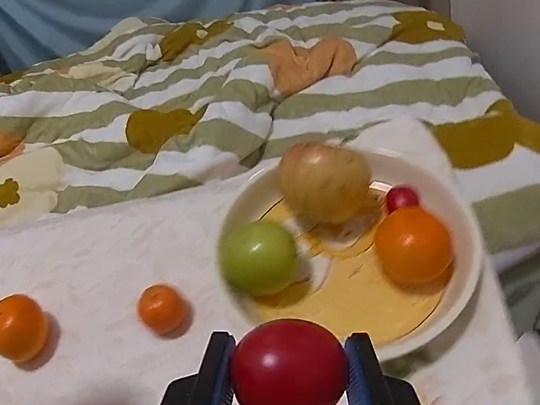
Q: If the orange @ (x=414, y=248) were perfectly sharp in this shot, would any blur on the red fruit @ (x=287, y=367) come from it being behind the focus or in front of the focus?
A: In front of the focus
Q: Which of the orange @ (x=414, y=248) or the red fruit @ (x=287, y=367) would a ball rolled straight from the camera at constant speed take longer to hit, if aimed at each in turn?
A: The orange
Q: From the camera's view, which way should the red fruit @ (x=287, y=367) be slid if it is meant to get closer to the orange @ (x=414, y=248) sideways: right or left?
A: Right
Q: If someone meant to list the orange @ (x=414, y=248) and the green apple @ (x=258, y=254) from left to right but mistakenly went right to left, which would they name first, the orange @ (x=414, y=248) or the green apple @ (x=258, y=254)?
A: The orange
